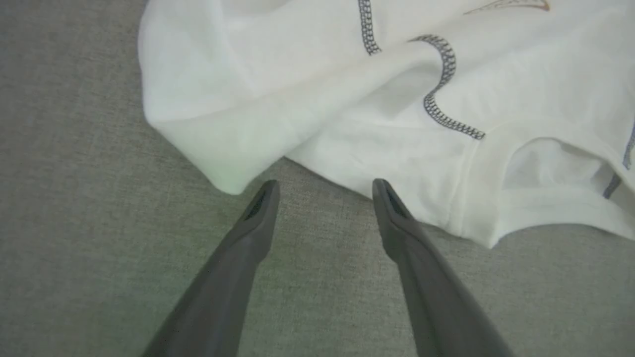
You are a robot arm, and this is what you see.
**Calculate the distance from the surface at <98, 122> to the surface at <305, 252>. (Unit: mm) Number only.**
114

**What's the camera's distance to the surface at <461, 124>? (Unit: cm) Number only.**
14.5

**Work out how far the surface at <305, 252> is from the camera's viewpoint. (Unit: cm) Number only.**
11.9

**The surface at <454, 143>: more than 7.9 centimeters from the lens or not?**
Yep.

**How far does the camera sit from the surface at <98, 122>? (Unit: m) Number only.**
0.109

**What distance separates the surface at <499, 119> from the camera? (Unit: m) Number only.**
0.156

